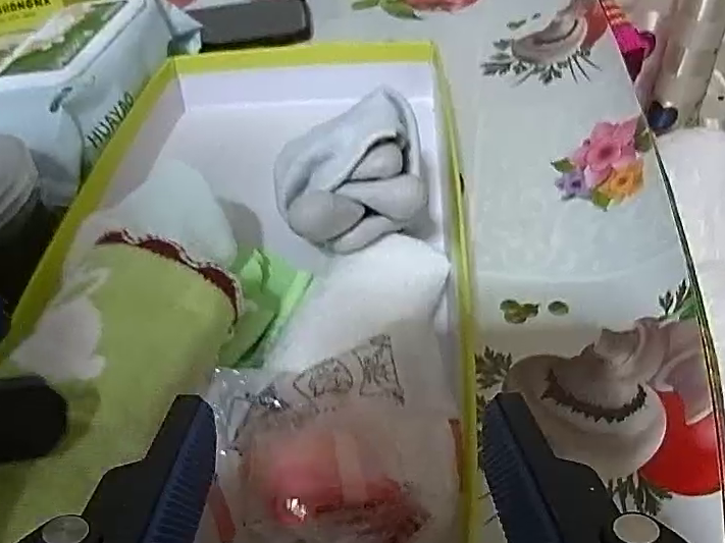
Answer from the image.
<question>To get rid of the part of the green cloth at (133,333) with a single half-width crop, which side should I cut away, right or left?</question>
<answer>left</answer>
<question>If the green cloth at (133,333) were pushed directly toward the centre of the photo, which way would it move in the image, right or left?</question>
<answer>right</answer>
